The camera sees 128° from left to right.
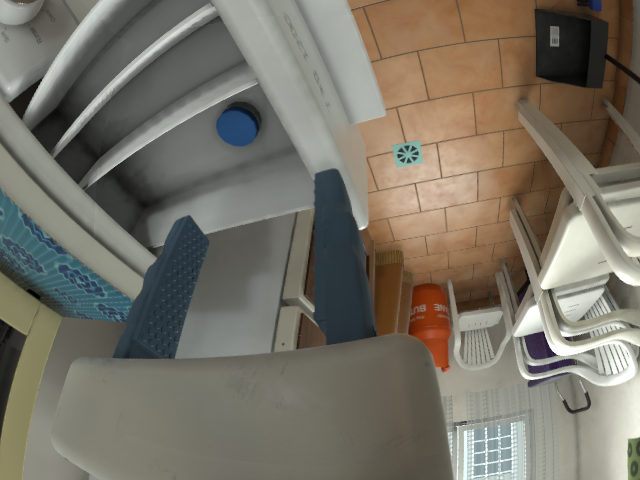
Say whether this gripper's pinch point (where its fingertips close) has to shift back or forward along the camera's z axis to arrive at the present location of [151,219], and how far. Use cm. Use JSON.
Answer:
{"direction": "forward", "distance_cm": 14.2}

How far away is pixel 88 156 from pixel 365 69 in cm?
29.7

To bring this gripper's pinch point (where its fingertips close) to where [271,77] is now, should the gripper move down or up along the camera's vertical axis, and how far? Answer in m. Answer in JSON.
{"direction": "up", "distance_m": 0.046}

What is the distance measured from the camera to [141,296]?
10.5 centimetres

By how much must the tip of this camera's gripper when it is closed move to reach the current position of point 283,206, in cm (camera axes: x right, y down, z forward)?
(-2.5, 0.0, 5.7)

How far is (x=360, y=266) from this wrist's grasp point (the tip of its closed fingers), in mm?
61

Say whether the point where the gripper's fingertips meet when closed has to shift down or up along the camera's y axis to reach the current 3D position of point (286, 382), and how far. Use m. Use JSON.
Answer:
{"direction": "down", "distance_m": 0.051}

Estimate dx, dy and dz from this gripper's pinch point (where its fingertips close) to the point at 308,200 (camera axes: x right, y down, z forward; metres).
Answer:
(-0.008, -0.003, 0.050)

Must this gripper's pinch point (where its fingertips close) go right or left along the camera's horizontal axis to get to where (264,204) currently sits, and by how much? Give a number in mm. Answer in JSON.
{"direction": "left", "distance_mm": 40}

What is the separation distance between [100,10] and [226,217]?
6.69 inches

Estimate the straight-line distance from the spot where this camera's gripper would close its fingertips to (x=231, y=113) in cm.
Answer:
11.2

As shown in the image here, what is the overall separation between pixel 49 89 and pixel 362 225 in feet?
0.838

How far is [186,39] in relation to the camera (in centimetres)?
15.7

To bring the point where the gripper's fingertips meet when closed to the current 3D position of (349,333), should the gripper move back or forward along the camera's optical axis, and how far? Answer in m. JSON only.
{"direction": "back", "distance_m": 0.068}

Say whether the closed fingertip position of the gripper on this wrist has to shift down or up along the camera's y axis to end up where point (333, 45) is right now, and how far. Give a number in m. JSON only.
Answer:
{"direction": "up", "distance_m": 0.091}

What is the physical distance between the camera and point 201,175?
10.44 inches

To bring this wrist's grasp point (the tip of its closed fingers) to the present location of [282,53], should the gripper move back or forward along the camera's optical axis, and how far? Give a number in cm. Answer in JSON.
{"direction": "back", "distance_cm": 3.6}

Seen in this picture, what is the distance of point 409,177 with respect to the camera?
1150 millimetres

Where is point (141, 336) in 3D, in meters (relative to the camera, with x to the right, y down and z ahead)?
(-0.068, 0.037, 0.091)

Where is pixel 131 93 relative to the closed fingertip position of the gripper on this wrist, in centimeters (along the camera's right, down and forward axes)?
(-16.5, -10.5, 5.5)
